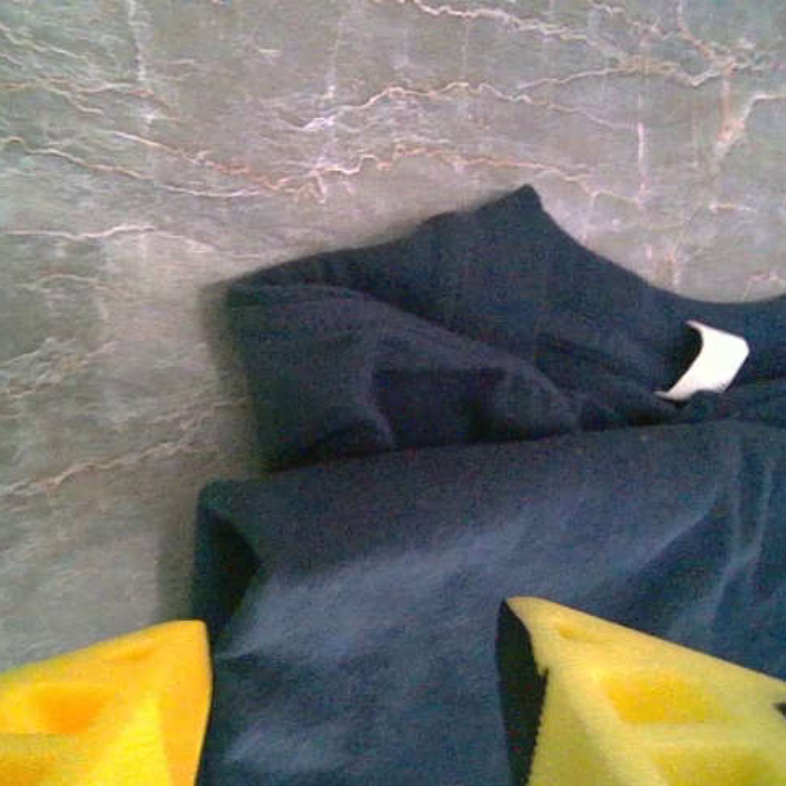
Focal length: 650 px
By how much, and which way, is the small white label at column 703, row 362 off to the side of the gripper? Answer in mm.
Right by 106 mm
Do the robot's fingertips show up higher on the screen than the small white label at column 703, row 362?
Nope
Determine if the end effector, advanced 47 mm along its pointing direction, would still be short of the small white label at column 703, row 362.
Yep
